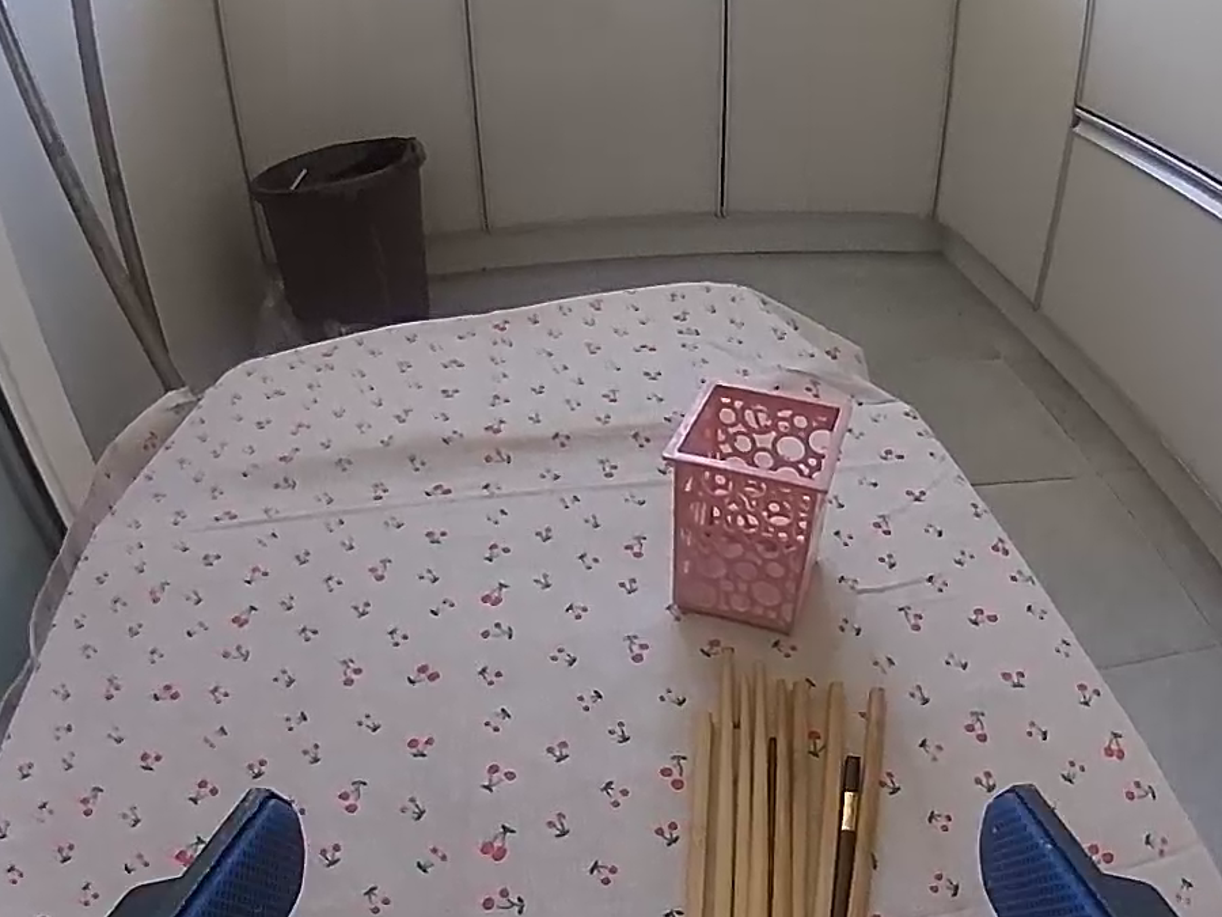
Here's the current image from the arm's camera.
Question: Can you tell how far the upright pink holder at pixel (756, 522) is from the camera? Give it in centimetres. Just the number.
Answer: 39.4

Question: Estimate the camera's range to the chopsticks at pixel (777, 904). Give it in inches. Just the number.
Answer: 12.6

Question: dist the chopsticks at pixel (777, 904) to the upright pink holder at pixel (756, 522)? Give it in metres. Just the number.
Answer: 0.175

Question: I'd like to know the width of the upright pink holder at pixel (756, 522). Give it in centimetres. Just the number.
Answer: 7.2

